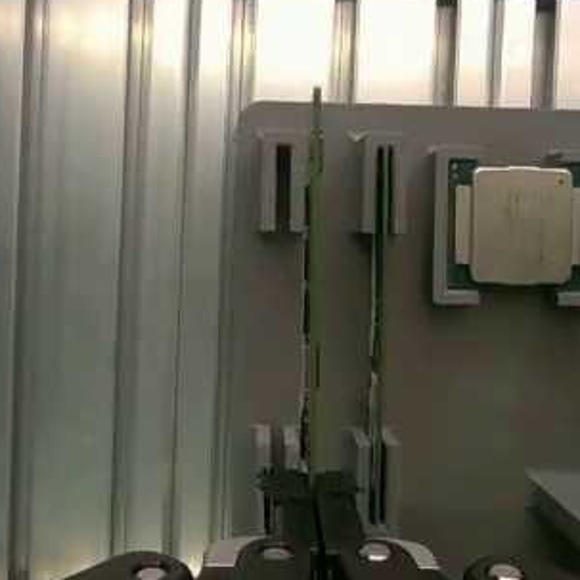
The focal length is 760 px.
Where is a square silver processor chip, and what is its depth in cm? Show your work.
Location: (519, 201)
Endpoints: (521, 167), (521, 284)
Apparent size = 284 - 167 = 117 px
True size: about 4.3 cm
Distance from the camera = focal length * true size / apparent size = 760 * 4.3 / 117 = 27.9 cm
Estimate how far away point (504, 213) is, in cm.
27.7
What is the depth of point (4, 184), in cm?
29.0
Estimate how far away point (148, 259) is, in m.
0.295
